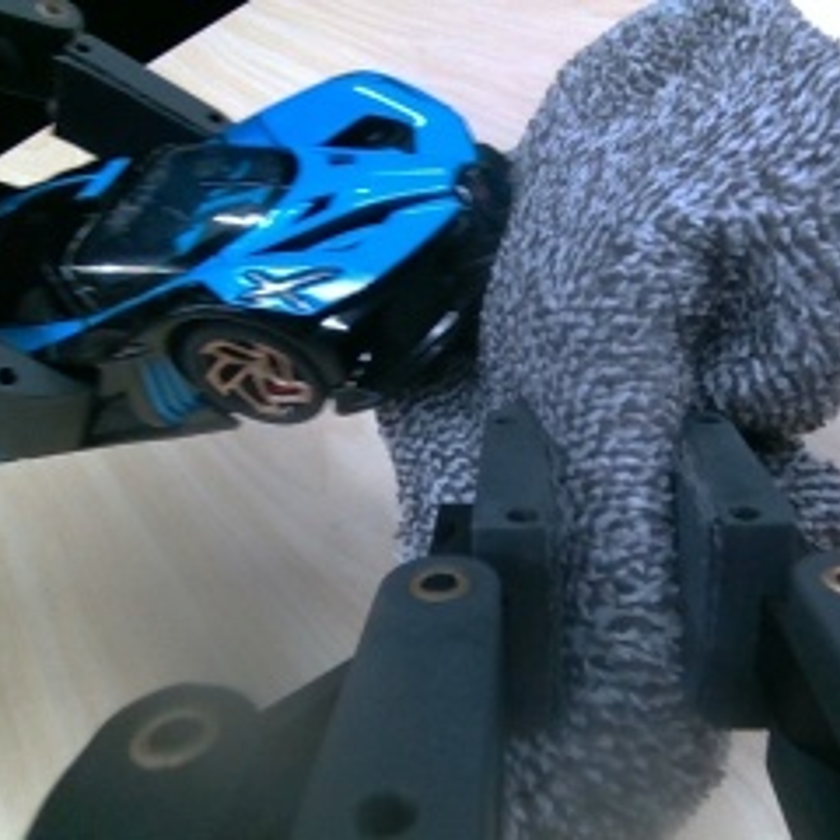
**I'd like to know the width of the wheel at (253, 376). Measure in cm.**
About 2.2 cm, judging by the image.

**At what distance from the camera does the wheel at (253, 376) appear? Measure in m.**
That's 0.112 m.

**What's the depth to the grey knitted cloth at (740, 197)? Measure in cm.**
Approximately 8.6 cm.

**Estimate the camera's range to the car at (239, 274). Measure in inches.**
The camera is 4.2 in from the car at (239, 274).

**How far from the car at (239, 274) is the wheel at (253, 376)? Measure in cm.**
That's roughly 1.5 cm.

